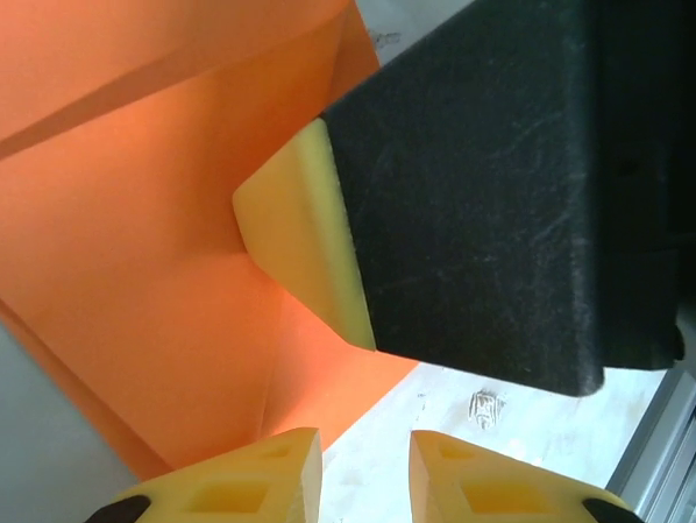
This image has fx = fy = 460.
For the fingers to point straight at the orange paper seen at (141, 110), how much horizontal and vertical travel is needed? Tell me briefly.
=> That's 4.2 centimetres left and 6.4 centimetres up.
